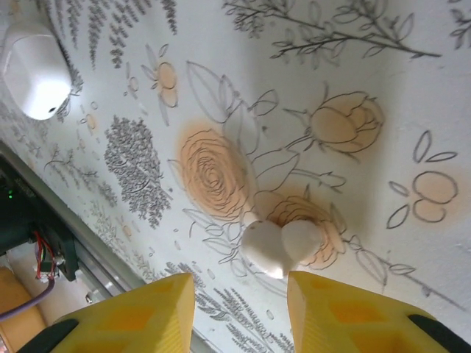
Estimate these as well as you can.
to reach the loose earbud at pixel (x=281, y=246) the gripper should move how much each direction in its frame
Right by 1.3 cm, then up by 1.1 cm, then forward by 0.6 cm
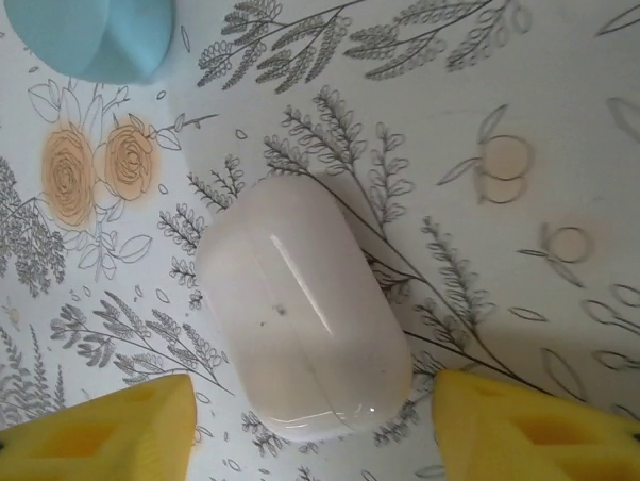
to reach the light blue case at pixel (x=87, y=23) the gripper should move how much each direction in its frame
Left by 5.9 cm, then up by 7.7 cm, then forward by 5.2 cm
